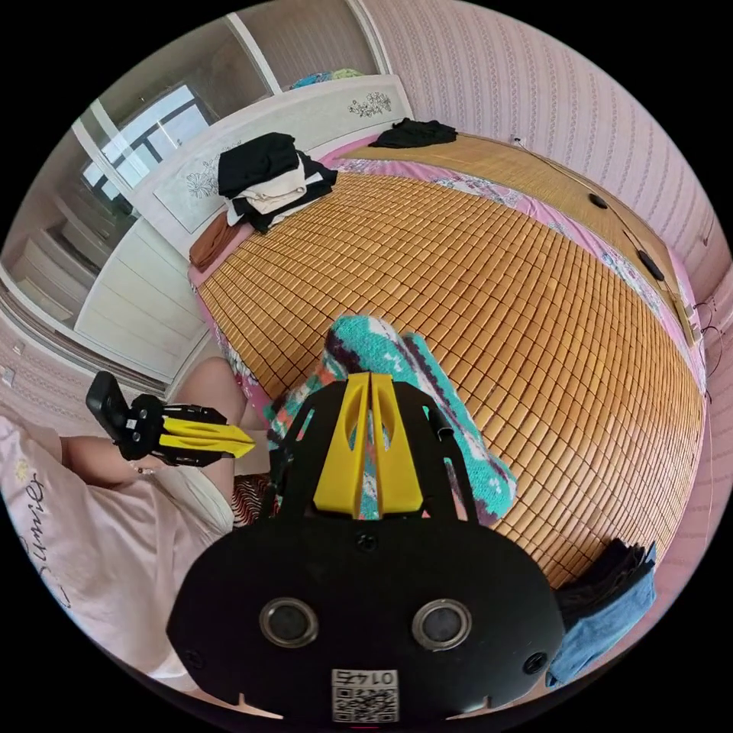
Pixel column 356, row 259 vs pixel column 422, row 188, which is nearer the lens? Return JSON.
Answer: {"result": "pixel column 356, row 259"}
What's the depth of pixel column 524, row 451 in this frame in cm? No need to be exact. Return JSON.
Answer: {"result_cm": 29}
distance pixel column 454, row 257 and pixel column 524, row 451
(Unit: cm) No need to be exact. Return JSON.
Answer: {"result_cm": 44}
How far back from the lens is pixel column 537, row 337 in cm? No need to be exact. Return JSON.
Answer: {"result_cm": 34}
Looking at this photo, what's the depth of pixel column 279, row 397 in cm? No need to be exact. Return JSON.
Answer: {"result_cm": 40}
How far do you reckon pixel column 537, row 337 is from pixel column 499, row 237 in cm? No need to be exact. Return JSON.
Answer: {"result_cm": 30}
What's the range from the camera to pixel column 454, row 257 in cm? No need to be exact. Return JSON.
Answer: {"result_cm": 45}
quick q: pixel column 499, row 237 under 20 centimetres from the cam? Return JSON.
Answer: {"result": false}
